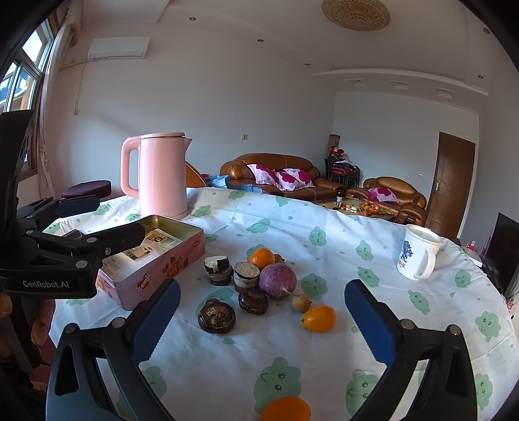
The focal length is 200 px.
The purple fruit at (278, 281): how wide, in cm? approximately 4.8 centimeters
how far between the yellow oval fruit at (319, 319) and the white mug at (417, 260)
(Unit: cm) approximately 26.7 centimeters
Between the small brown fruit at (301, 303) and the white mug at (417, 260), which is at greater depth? the white mug
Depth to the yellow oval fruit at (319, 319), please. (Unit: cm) approximately 20.4 centimeters
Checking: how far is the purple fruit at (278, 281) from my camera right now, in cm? approximately 24.8 centimeters
